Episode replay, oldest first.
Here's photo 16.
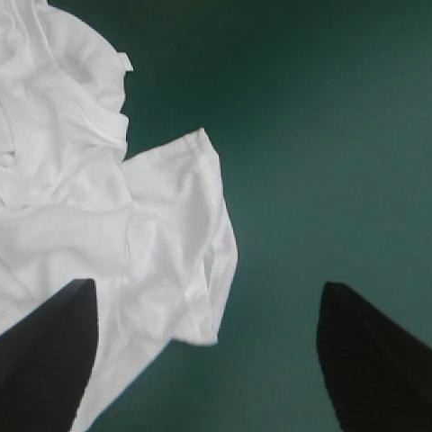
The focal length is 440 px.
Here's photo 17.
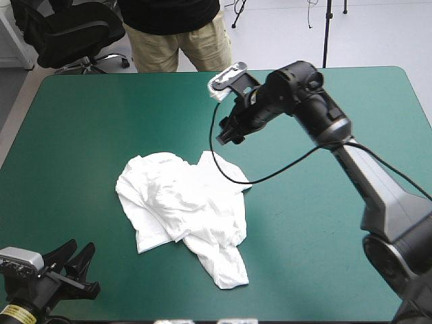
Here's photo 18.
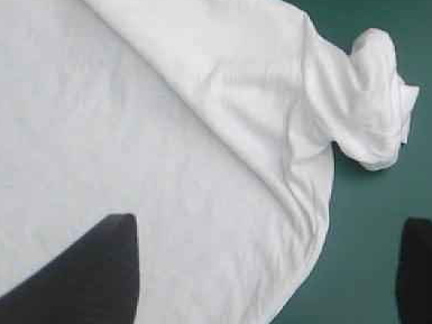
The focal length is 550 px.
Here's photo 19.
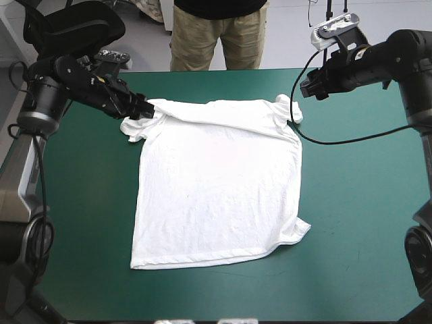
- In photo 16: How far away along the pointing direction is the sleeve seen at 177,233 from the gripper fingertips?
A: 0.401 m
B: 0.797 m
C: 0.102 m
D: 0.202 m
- D: 0.202 m
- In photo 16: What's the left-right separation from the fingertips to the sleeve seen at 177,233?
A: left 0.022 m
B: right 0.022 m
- A: left 0.022 m
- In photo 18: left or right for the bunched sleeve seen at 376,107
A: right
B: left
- A: right
